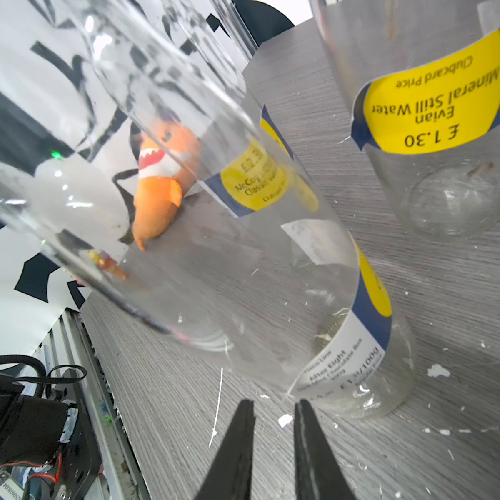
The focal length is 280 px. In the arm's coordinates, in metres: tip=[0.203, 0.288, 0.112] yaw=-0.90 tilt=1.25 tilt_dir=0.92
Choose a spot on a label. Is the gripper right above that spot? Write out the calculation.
Label: at (427, 108)
Going straight down, the gripper lands at: (383, 450)
Gap right in the image ≈ 0.079 m
Gap up in the image ≈ 0.089 m
Image right, in the arm's axes = (cos(yaw), sin(yaw)) = (cos(-0.90), sin(-0.90)) = (0.622, -0.783)
Image up, in the arm's axes = (-sin(yaw), cos(yaw)) = (0.783, 0.622)
Move = gap right × image right + gap up × image up = 0.079 × (0.622, -0.783) + 0.089 × (0.783, 0.622) = (0.119, -0.006) m
Goal = tip + move = (0.203, 0.288) + (0.119, -0.006) = (0.322, 0.282) m
Length of the move = √(0.119² + (-0.006)²) = 0.119 m
Lined up (within 0.02 m)? 0.119 ≥ 0.02, so no
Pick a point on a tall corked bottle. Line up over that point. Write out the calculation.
Tall corked bottle: at (422, 58)
Going straight down, the gripper lands at: (383, 450)
Gap right in the image ≈ 0.082 m
Gap up in the image ≈ 0.088 m
Image right, in the arm's axes = (cos(yaw), sin(yaw)) = (cos(-0.90), sin(-0.90)) = (0.622, -0.783)
Image up, in the arm's axes = (-sin(yaw), cos(yaw)) = (0.783, 0.622)
Move = gap right × image right + gap up × image up = 0.082 × (0.622, -0.783) + 0.088 × (0.783, 0.622) = (0.120, -0.009) m
Goal = tip + move = (0.203, 0.288) + (0.120, -0.009) = (0.323, 0.279) m
Length of the move = √(0.120² + (-0.009)²) = 0.120 m
Lined up to begin with (within 0.02 m)? 0.120 ≥ 0.02, so no
